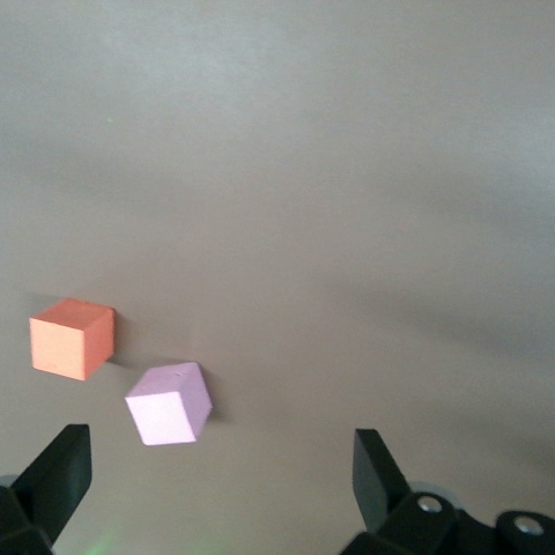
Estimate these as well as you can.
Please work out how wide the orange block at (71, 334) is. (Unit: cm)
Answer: 8 cm.
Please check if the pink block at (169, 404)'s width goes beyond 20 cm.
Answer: No.
